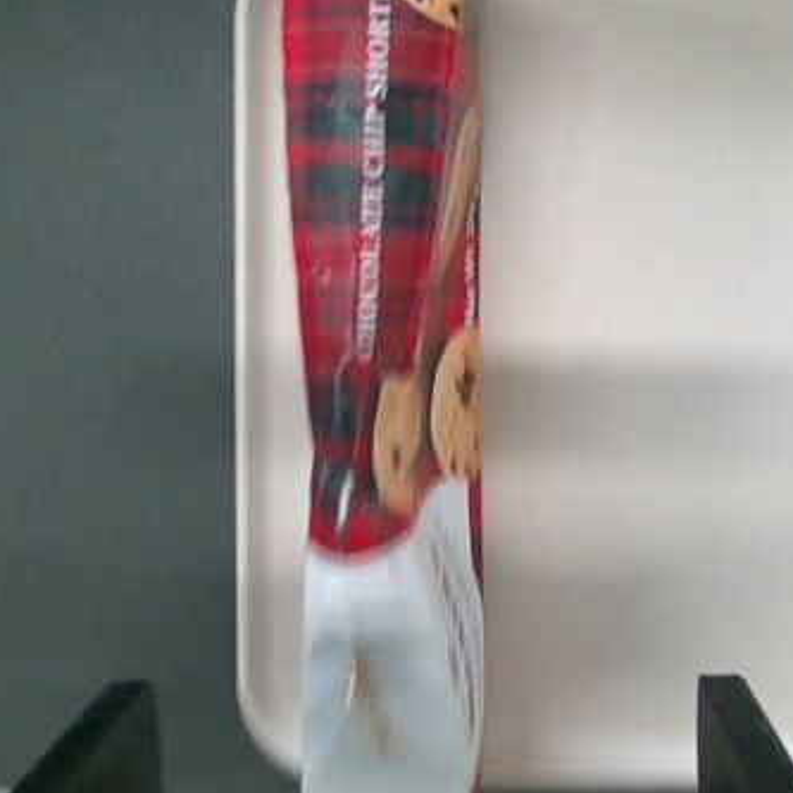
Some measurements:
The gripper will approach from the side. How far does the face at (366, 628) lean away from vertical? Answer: 83 deg
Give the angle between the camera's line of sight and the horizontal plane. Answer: 81 deg
